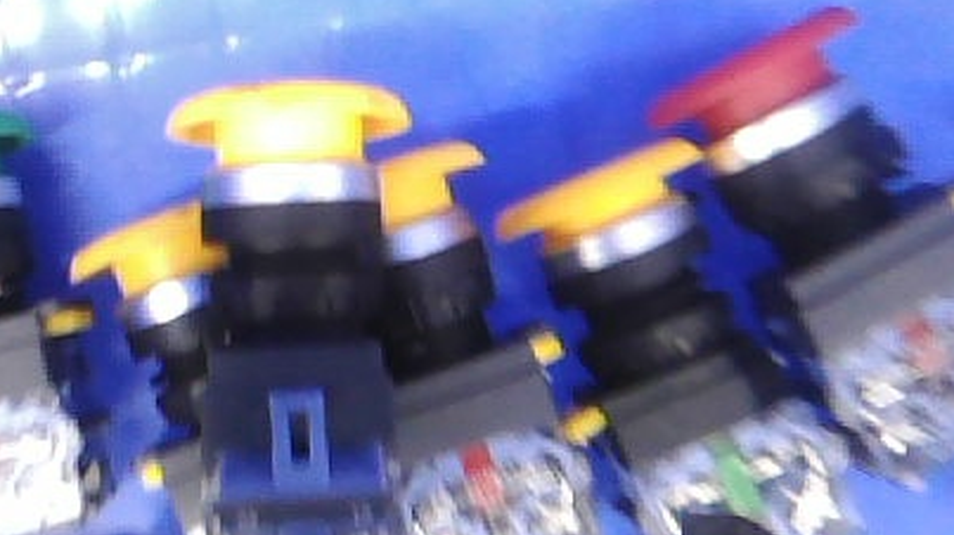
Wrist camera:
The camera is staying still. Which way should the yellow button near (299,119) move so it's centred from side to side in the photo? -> right
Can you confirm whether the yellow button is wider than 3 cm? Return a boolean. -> false
